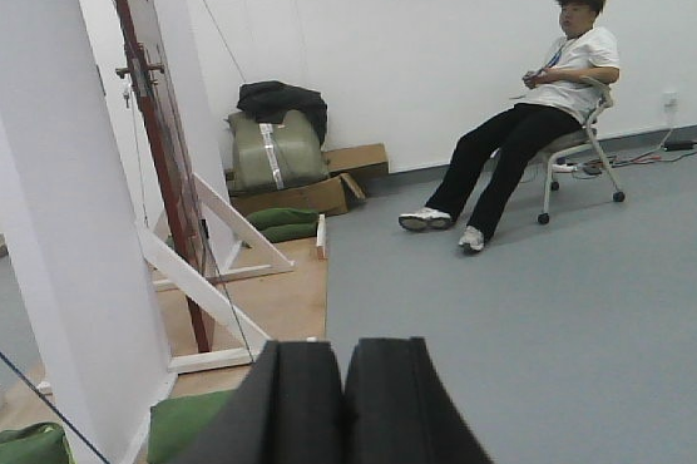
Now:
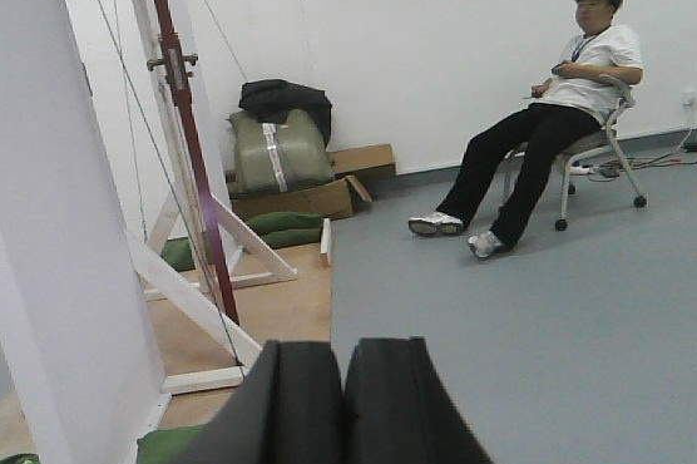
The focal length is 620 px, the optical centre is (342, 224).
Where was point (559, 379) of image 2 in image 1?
[535, 356]
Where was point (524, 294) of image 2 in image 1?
[507, 282]
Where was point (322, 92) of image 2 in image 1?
[318, 93]
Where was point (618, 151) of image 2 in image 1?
[598, 149]
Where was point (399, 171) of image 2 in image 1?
[391, 169]
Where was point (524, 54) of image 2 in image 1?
[511, 57]
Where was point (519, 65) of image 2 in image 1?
[507, 68]
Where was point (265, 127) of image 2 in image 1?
[262, 127]
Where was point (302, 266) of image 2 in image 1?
[299, 259]
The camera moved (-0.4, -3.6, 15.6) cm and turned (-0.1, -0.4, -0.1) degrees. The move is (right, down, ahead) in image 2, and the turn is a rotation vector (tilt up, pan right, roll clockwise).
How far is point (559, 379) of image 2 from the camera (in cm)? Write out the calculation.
Match in image 1: (535, 356)
Lens distortion: small
Corrected for the turn = (535, 356) rotated by (0.1, 0.4, 0.1) degrees = (539, 355)
Shift in y = 355 - 379 = -24 px
Pixels from centre = 355 - 224 = 131 px
Depth = (focal length * move down - pixels from centre * move ahead) / shift = (620 * (-3.6) - 131 * 15.6) / (-24) = (-2232 - 2043.6) / (-24) = -4275.6 / (-24) = 178.2 cm
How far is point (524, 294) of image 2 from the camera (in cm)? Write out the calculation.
Match in image 1: (507, 282)
Lens distortion: small
Corrected for the turn = (507, 282) rotated by (0.1, 0.4, 0.1) degrees = (512, 281)
Shift in y = 281 - 294 = -13 px
Pixels from centre = 281 - 224 = 57 px
Depth = (focal length * move down - pixels from centre * move ahead) / shift = (620 * (-3.6) - 57 * 15.6) / (-13) = (-2232 - 889.2) / (-13) = -3121.2 / (-13) = 240.1 cm
